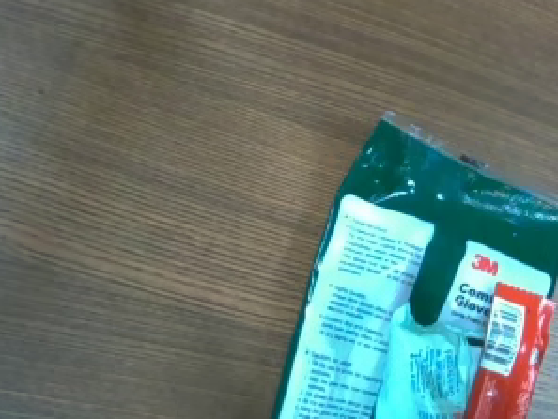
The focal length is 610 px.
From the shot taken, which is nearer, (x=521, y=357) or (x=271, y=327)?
(x=521, y=357)

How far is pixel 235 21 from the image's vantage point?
0.989 ft

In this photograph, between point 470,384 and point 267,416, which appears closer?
point 470,384

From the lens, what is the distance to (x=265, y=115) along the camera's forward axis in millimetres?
305

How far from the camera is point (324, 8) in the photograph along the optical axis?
1.028 feet

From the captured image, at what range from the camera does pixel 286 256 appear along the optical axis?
1.004ft

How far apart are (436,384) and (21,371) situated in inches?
7.26

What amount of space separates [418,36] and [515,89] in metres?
0.07

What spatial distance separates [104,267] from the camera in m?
0.28

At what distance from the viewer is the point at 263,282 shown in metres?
0.30

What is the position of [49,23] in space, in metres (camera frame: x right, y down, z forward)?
(-0.106, -0.086, 0.280)

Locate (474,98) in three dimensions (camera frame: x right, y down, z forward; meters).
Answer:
(0.109, -0.062, 0.334)

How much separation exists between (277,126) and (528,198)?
5.81 inches

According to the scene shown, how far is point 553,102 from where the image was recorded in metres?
0.35

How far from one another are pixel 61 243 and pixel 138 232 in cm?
3.4

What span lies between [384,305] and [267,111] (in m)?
0.11

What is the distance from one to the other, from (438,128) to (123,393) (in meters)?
0.21

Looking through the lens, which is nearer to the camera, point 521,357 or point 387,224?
point 521,357

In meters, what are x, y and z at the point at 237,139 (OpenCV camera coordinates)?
(-0.020, -0.034, 0.301)

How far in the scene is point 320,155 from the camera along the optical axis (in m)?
0.31

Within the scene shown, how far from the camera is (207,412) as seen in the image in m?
0.29
